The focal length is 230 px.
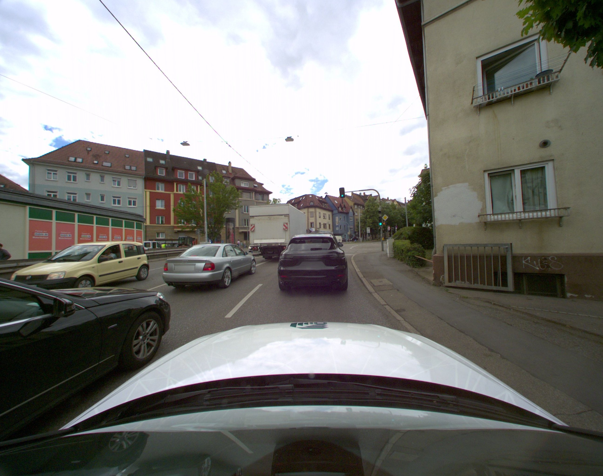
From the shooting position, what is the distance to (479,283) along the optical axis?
573 cm

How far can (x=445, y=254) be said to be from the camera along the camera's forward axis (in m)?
6.07

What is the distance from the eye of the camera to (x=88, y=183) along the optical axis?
38243mm

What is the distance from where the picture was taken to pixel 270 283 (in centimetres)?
735

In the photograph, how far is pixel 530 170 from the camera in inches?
212

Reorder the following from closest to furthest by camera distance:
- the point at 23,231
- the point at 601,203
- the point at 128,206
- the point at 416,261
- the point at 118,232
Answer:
the point at 601,203 → the point at 416,261 → the point at 23,231 → the point at 118,232 → the point at 128,206

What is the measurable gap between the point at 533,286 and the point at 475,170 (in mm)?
3033

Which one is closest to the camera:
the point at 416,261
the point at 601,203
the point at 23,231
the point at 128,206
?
the point at 601,203

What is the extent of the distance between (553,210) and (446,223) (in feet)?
6.72

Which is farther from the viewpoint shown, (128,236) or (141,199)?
(141,199)

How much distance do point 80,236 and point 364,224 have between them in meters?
59.6

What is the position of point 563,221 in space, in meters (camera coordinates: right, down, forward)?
(5.67, -0.34, 4.97)

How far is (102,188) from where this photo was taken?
39215mm

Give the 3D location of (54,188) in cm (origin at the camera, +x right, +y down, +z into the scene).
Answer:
(-3985, -754, 3580)

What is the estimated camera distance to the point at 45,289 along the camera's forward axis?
74.9 inches

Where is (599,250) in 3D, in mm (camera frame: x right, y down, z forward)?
(6088, 287, 4678)

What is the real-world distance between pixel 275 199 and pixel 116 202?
2947 centimetres

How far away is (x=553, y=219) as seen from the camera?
16.5ft

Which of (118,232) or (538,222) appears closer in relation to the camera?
(538,222)

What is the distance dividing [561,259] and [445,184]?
9.48ft

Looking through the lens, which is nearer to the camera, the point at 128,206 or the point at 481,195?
the point at 481,195

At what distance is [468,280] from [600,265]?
2267 millimetres

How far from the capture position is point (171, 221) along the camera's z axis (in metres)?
45.3
